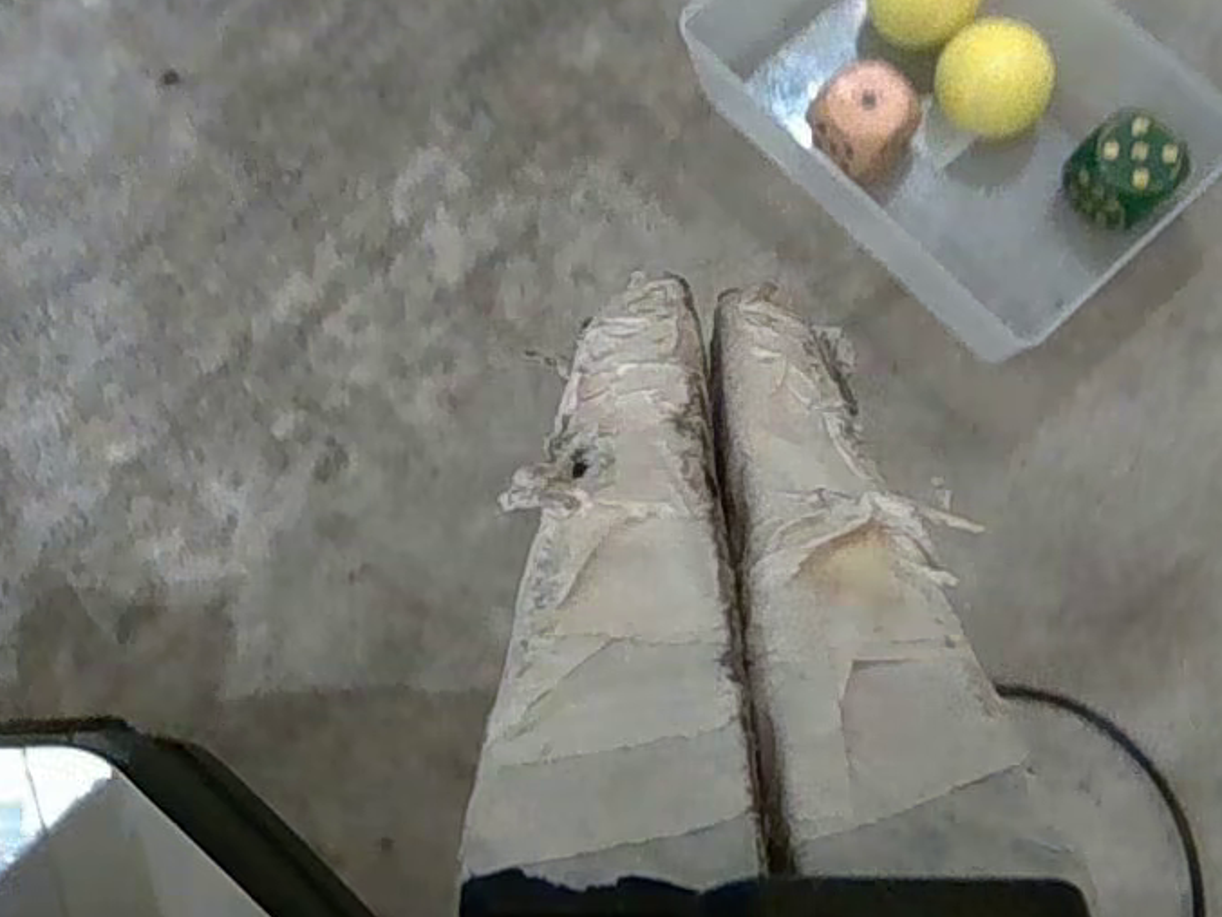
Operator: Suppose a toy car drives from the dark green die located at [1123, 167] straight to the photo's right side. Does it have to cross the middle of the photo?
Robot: no
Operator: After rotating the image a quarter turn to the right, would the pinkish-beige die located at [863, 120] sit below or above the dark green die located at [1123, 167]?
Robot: above
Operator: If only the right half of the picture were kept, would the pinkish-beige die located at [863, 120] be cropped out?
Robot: no
